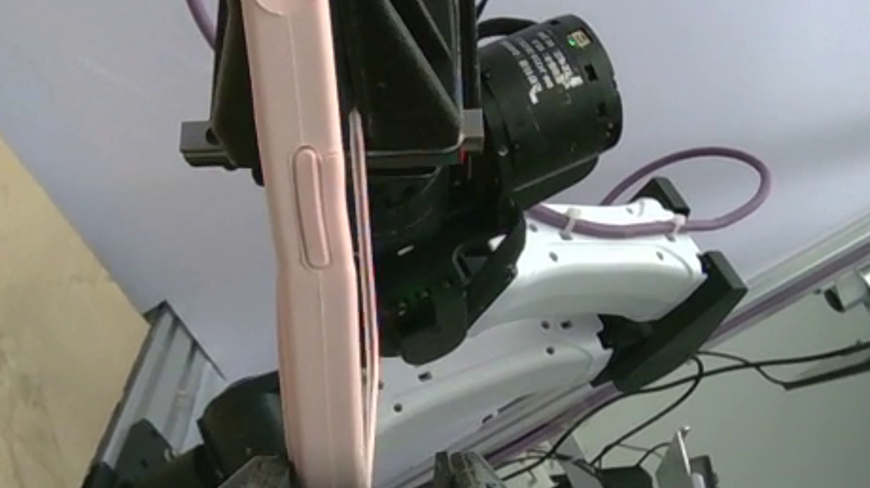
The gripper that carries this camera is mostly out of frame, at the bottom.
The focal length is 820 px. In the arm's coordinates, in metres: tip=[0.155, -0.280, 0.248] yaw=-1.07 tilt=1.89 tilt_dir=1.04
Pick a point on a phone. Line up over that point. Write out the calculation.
Phone: pixel (313, 174)
Going straight down, the gripper lands: below the image
Offset right in the image ≈ -0.049 m
Offset up in the image ≈ -0.022 m, ignoring height (the point only appears above the landing spot because of the viewpoint)
Image right, in the arm's axes = (cos(yaw), sin(yaw)) = (cos(-1.07), sin(-1.07)) = (0.480, -0.877)
Image up, in the arm's axes = (-sin(yaw), cos(yaw)) = (0.877, 0.480)
Move = offset right · image right + offset up · image up = -0.049 · (0.480, -0.877) + (-0.022) · (0.877, 0.480) = (-0.043, 0.032) m
New position = tip + move = (0.155, -0.280) + (-0.043, 0.032) = (0.112, -0.248) m
Distance to move = √((-0.043)² + 0.032²) = 0.054 m
Lined up to begin with (within 0.02 m)? 0.054 ≥ 0.02, so no
